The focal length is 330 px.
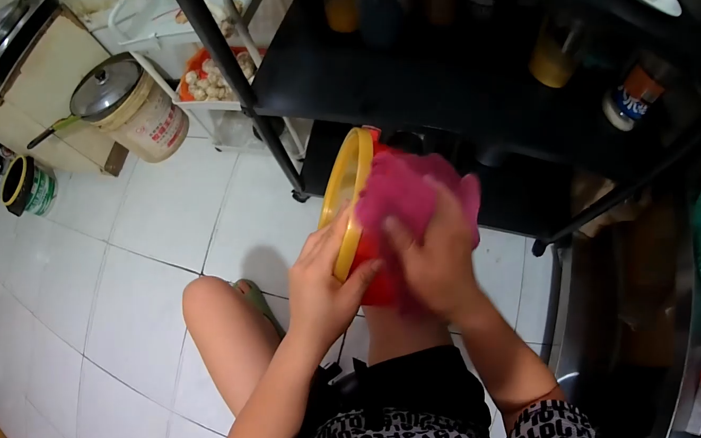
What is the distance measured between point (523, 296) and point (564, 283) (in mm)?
144

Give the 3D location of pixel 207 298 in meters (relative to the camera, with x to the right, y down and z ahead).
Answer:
(-0.235, 0.133, 0.494)

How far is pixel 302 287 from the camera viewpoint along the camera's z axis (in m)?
0.306

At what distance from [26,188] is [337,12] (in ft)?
4.914

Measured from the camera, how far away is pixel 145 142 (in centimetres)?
99.1

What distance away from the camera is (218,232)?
3.350 feet

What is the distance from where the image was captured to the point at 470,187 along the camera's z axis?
1.183 ft

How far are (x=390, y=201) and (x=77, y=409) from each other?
149.3cm

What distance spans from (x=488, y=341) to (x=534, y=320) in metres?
0.734

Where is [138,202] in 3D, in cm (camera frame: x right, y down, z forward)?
(-82.7, -6.6, 108.9)

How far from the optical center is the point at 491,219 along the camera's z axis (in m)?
0.938

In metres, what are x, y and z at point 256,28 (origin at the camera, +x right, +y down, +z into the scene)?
(-0.266, -0.567, 0.819)

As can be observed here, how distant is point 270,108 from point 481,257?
0.726 meters

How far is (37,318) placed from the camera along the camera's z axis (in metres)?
0.963

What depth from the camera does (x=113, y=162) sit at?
3.549 feet

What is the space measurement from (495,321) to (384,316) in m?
0.202

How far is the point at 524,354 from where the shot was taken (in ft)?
0.993

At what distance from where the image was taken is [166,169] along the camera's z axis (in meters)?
1.128
